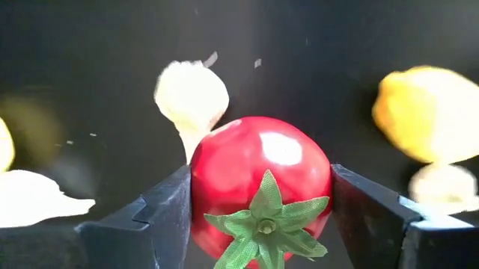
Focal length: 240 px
Q1. Tell me the along-axis distance from the gripper's tips to the garlic located at x=443, y=184.
A1. 42 mm

Q2. Test item: indicate whether the garlic located at x=443, y=184 is located left or right of the gripper.
A2. Right

Q3. What is the forward (approach-axis) distance from the jaw tips to the lemon located at x=426, y=104?
A3. 39 mm

Q4. up or down in the picture so the gripper points at the garlic located at x=443, y=184
A4. Down

Q5. Which way should you move, and how far in each direction, so you point directly at the tomato located at x=258, y=146?
A5. Left 5 mm, then up 20 mm

Q6. In which lateral direction, left or right, does the lemon located at x=426, y=104 sit relative to the gripper?
A6. Right

